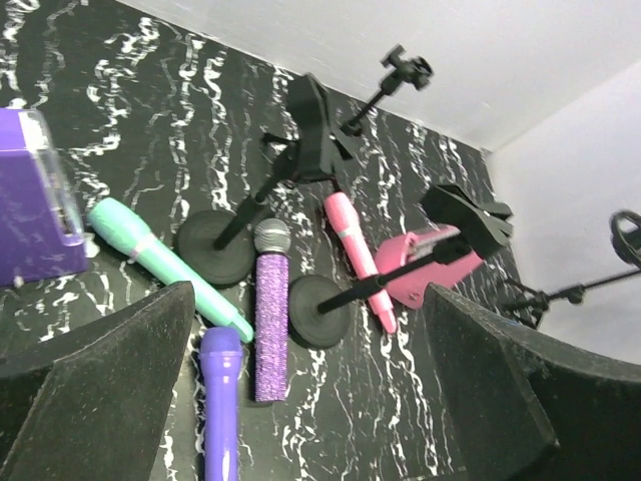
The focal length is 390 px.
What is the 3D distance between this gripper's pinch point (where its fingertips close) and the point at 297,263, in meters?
0.439

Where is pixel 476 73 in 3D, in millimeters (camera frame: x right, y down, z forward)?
(338, -352, 806)

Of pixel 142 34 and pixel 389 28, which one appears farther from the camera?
pixel 389 28

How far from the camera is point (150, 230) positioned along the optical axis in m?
0.459

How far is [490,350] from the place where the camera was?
95 millimetres

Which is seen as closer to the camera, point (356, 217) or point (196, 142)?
point (196, 142)

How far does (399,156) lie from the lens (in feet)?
2.718

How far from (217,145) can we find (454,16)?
1.559 ft

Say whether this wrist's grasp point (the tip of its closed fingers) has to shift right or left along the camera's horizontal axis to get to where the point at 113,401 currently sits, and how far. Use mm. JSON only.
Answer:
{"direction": "left", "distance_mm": 44}

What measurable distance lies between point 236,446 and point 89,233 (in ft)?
0.956

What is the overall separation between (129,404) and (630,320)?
903mm

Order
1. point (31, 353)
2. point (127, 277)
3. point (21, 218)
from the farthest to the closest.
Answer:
point (127, 277)
point (21, 218)
point (31, 353)

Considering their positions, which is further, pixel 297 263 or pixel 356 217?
pixel 356 217

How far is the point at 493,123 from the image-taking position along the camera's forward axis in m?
0.955

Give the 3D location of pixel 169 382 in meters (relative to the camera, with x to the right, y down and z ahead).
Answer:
(-0.046, 0.044, 0.125)

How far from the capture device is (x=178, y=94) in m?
0.592

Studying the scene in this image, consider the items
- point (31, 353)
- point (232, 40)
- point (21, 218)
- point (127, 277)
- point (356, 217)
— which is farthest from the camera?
point (232, 40)

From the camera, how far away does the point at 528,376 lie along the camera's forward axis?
0.078m

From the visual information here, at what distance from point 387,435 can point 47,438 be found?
1.844 ft

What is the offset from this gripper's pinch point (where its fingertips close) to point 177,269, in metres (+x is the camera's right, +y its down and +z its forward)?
(-0.155, 0.011, 0.305)

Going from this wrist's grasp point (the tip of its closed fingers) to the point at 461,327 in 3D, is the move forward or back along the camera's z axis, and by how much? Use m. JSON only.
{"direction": "back", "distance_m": 0.037}

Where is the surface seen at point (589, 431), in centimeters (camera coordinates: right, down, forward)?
(4.4, 3.0, 6.2)

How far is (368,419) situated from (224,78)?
22.81 inches

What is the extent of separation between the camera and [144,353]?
0.105m

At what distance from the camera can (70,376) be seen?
73 millimetres

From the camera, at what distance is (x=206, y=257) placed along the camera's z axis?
0.497 m

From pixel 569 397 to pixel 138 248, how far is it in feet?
1.455
